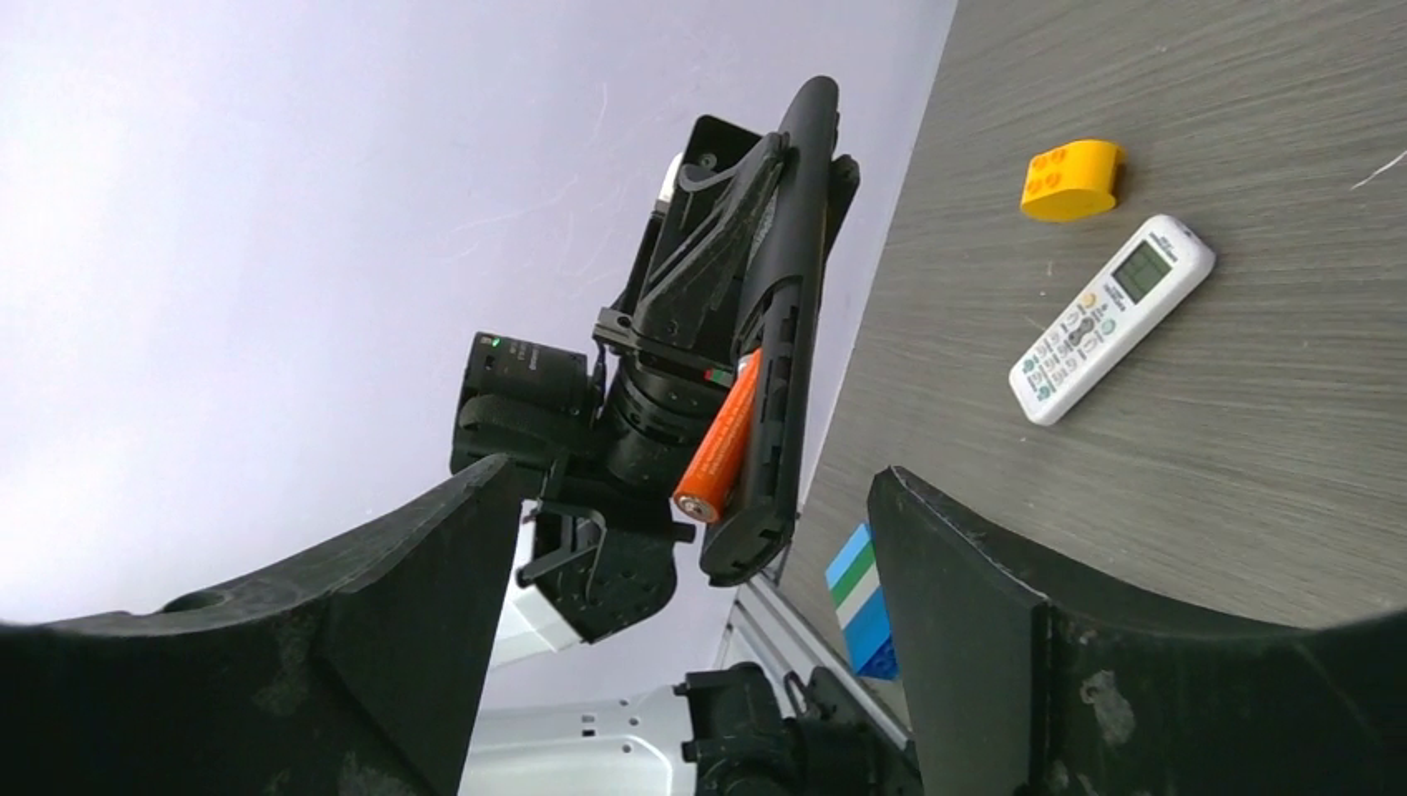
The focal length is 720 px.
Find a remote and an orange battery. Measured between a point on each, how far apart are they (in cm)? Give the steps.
Remote: pixel (1155, 269), depth ≈ 37.9 cm
Orange battery: pixel (705, 485), depth ≈ 14.7 cm
Difference in the image plane ≈ 25.5 cm
Depth difference = 37.9 - 14.7 = 23.2 cm
Total distance = √(difference in the image plane² + depth difference²) = √(25.5² + 23.2²) = 34.5 cm
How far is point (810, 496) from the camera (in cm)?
72.5
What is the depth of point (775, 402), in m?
0.146
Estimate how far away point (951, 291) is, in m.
0.590
